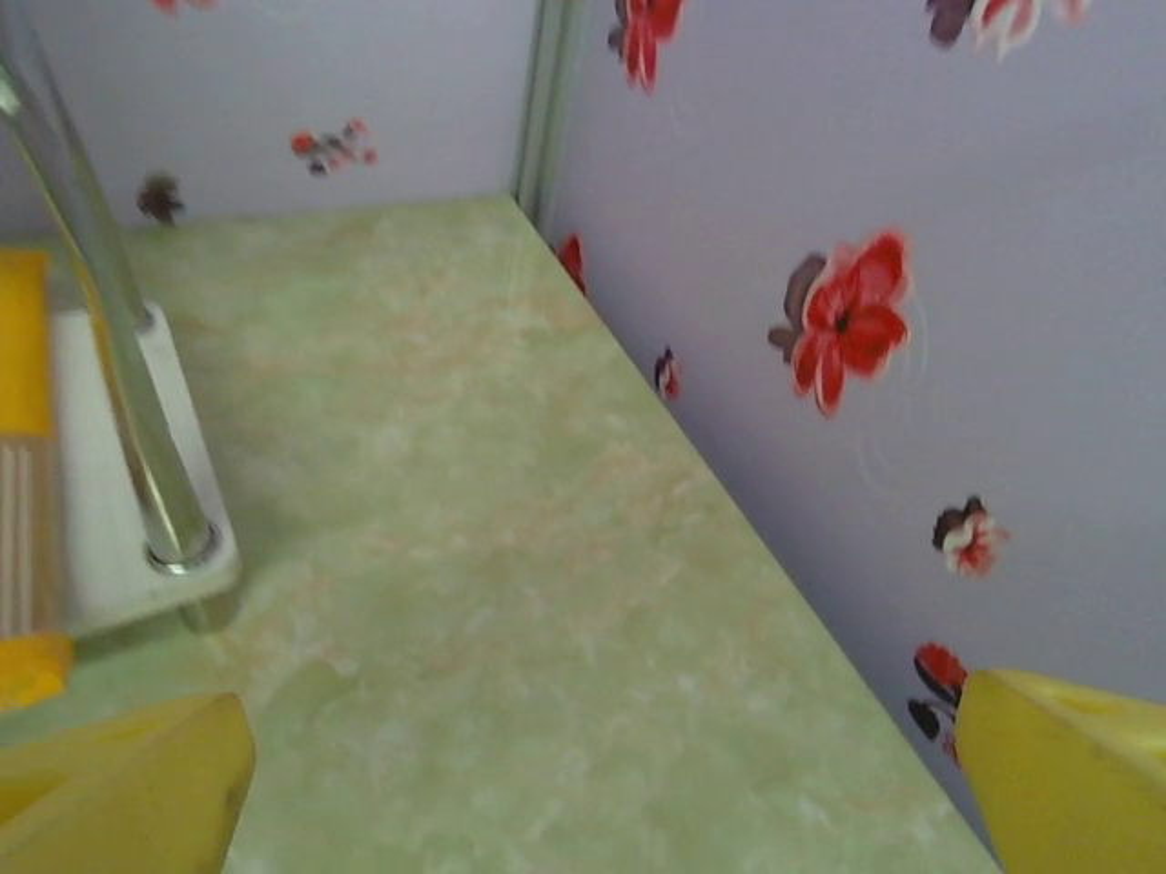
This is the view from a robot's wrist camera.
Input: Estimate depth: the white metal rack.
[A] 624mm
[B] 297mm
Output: B
